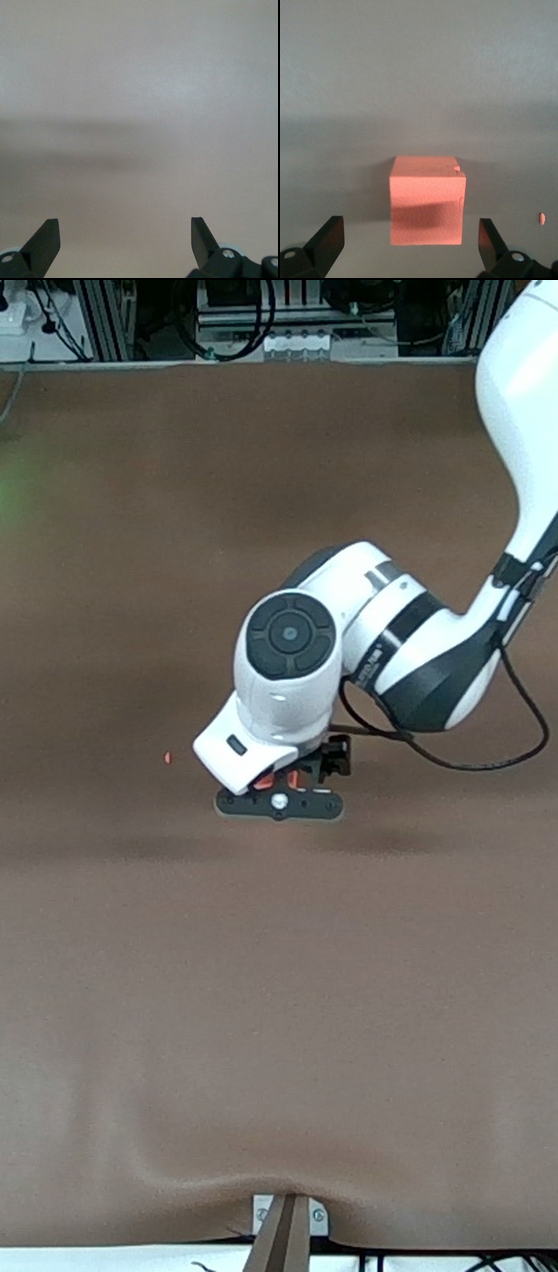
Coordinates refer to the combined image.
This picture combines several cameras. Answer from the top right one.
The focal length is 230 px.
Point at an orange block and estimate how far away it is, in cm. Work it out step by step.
Location: (428, 201)
Edge pixels: (390, 200), (464, 200)
Span in the image = 464 - 390 = 74 px
True span ~ 5.7 cm
Distance = focal length * true span / span in the image = 230 * 5.7 / 74 = 17.7 cm
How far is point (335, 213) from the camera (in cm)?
24.2
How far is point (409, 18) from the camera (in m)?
0.207
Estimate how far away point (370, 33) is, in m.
0.208
